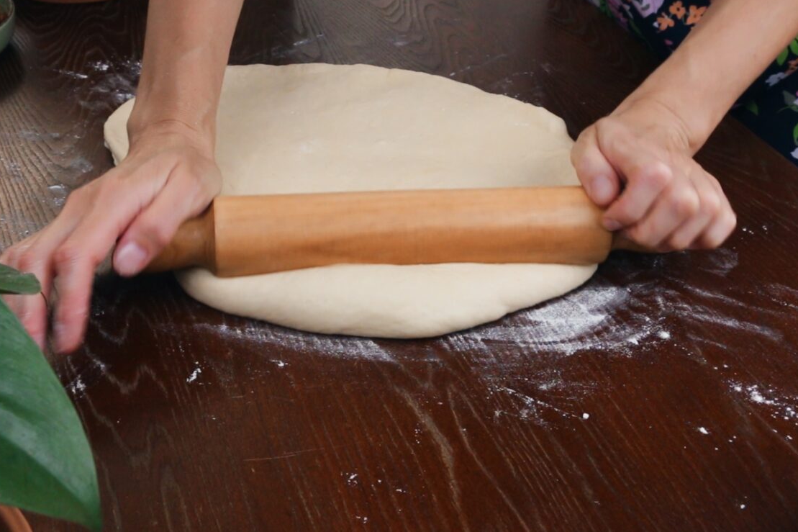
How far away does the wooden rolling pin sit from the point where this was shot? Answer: 75.2 centimetres
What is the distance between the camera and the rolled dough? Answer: 86.7 centimetres
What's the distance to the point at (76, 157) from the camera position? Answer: 89.0 centimetres
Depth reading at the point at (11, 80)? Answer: 98.7 centimetres
